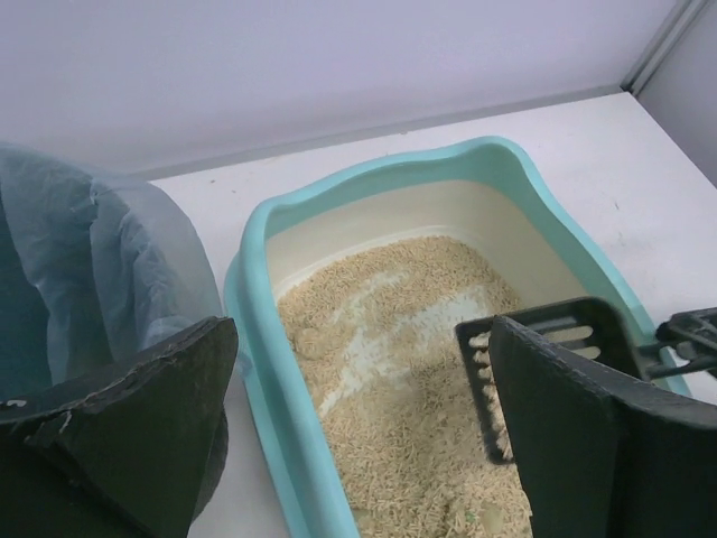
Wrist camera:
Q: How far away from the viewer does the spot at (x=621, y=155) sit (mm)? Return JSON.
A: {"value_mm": 649}
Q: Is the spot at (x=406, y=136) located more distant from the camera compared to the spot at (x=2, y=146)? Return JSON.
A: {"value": true}
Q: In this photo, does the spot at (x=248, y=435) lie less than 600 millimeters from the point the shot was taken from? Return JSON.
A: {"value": true}
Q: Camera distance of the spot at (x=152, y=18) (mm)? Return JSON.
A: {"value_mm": 437}
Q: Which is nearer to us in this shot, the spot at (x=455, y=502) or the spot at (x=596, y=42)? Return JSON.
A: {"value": "spot at (x=455, y=502)"}
